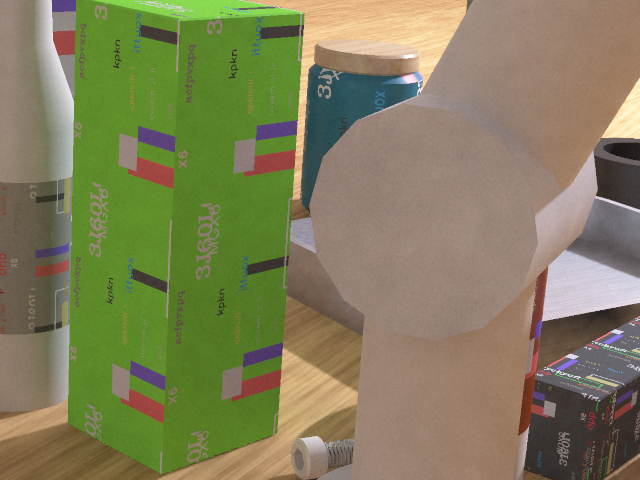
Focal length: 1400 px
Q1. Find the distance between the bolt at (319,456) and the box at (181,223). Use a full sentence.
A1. Taking depth into account, the bolt at (319,456) and the box at (181,223) are 12.2 centimeters apart.

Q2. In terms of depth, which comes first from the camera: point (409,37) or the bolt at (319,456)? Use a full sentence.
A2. Of point (409,37) and the bolt at (319,456), nearest the camera position is the bolt at (319,456).

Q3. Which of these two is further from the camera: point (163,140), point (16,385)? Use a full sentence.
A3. Given point (163,140) and point (16,385), the farther one from the lens is point (16,385).

